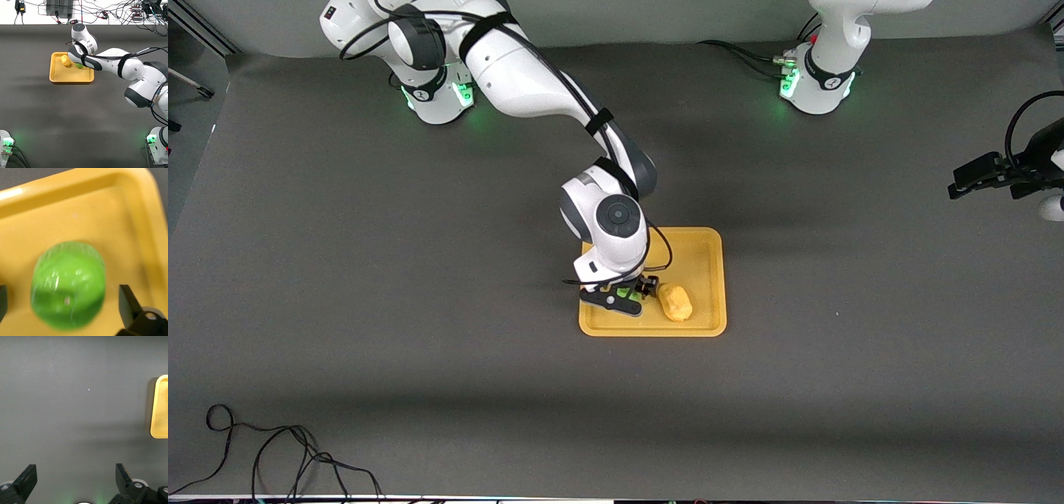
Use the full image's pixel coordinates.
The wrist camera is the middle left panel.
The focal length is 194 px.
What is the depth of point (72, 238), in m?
0.210
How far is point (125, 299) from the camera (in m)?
0.129
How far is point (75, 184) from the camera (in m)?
0.187
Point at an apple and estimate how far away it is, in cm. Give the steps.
Pixel: (68, 285)
Edges: (68, 241), (68, 330)
Apparent span = 330 − 241 = 89 px
Real span ≈ 7.3 cm
Distance from the camera = focal length × real span / apparent span = 194 × 7.3 / 89 = 15.9 cm
